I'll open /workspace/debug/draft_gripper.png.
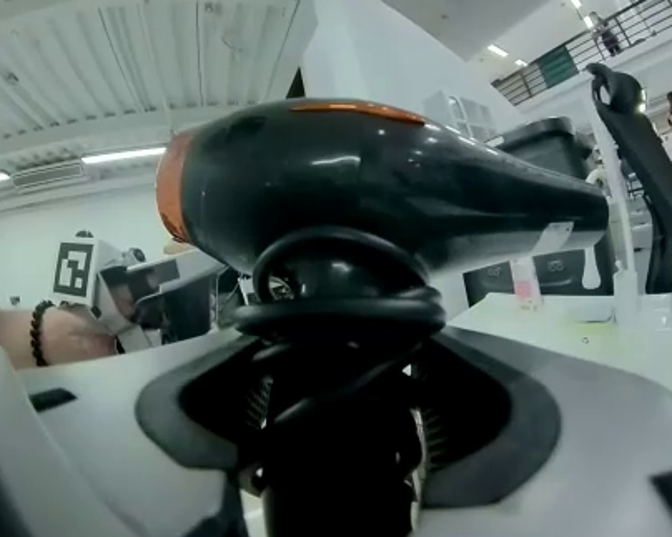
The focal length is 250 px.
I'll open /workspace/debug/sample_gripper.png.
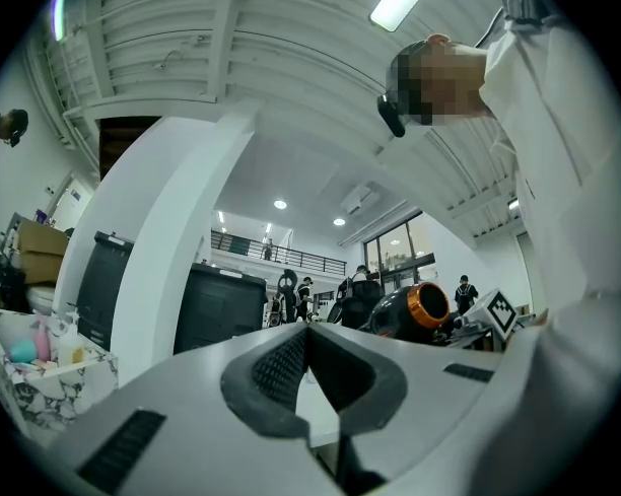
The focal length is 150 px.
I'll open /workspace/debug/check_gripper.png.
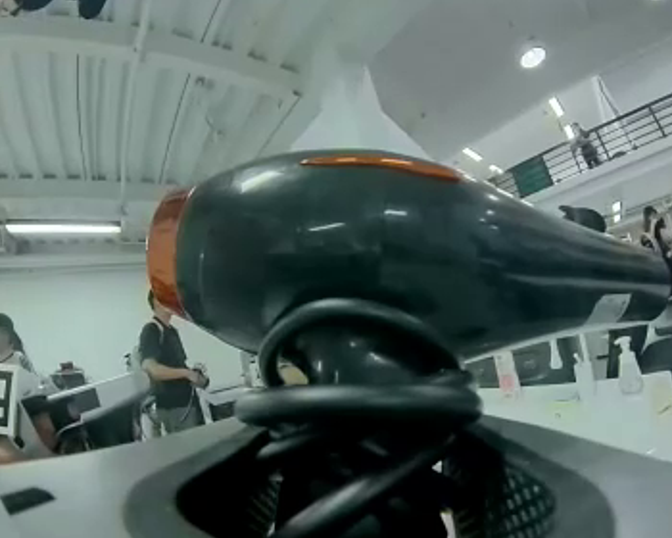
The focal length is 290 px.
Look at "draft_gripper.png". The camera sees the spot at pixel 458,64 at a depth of 2.61 m.
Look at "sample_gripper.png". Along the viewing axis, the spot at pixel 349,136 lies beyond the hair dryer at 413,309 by 1.30 m.
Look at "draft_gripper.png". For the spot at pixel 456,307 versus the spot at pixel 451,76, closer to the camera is the spot at pixel 456,307.
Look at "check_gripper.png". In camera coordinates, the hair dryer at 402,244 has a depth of 0.09 m.
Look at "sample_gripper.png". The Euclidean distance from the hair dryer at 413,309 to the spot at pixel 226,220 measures 7.81 m.
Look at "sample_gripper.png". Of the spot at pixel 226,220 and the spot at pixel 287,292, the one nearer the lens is the spot at pixel 287,292.
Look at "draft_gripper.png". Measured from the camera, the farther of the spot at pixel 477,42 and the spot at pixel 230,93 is the spot at pixel 477,42.
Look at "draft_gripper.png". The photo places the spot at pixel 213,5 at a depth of 1.13 m.
